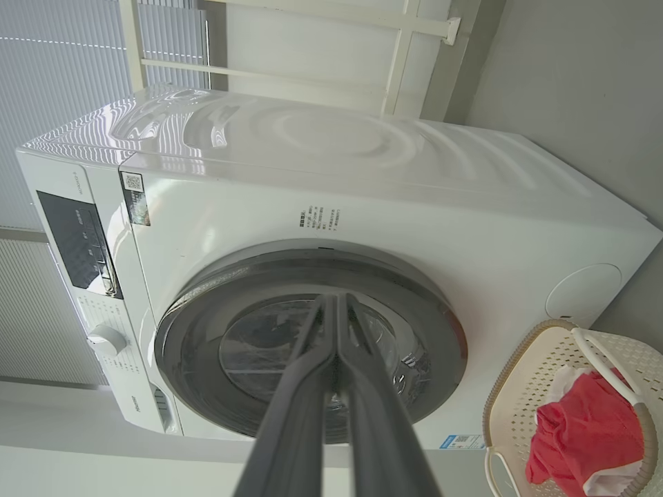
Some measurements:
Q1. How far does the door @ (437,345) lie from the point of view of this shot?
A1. 19.0 in

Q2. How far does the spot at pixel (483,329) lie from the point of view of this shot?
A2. 20.1 in

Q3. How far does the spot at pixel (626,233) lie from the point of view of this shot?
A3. 16.9 in

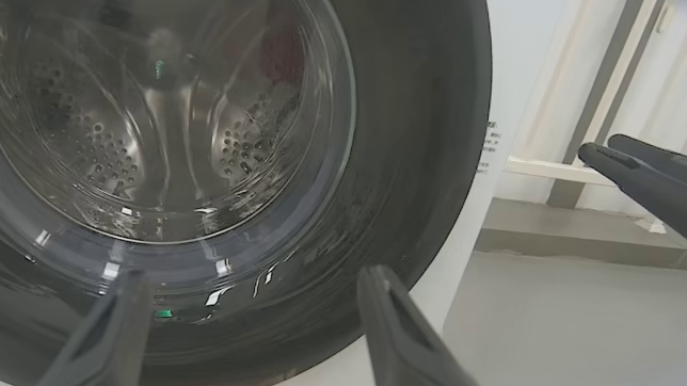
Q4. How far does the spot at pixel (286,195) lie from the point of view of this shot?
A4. 17.8 in

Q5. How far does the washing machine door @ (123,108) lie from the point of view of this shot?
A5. 15.7 in

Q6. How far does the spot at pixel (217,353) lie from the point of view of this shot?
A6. 16.8 in

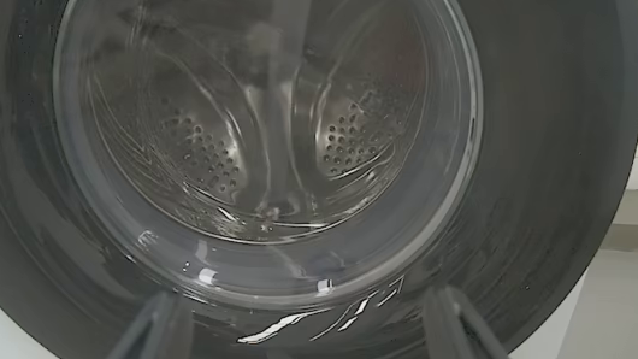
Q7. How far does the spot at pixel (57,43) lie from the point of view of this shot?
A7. 16.4 in

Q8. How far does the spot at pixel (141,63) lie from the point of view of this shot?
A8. 18.0 in

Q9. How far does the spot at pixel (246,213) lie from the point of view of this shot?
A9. 20.0 in

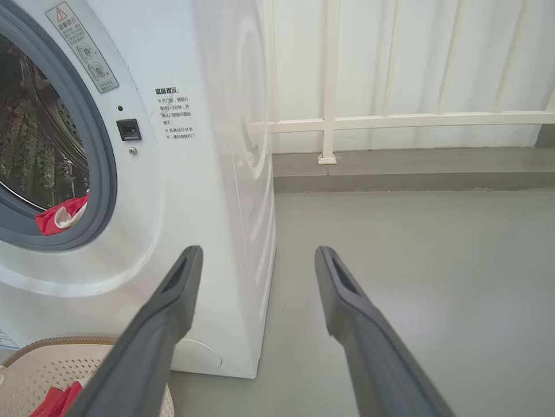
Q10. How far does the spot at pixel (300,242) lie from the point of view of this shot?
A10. 34.9 in

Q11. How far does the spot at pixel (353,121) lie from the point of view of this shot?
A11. 46.3 in

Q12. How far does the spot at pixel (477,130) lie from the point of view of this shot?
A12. 50.6 in

